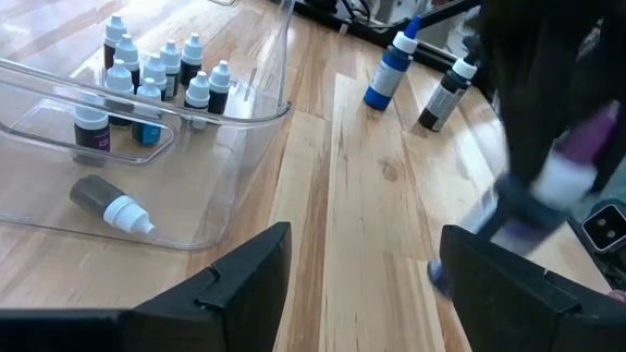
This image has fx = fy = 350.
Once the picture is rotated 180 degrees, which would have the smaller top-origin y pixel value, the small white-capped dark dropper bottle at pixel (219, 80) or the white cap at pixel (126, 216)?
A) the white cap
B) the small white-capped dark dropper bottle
A
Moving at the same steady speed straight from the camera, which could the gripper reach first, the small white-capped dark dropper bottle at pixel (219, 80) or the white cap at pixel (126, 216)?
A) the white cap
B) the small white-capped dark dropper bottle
A
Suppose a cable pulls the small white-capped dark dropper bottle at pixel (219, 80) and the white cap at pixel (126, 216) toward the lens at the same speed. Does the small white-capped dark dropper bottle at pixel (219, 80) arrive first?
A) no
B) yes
A
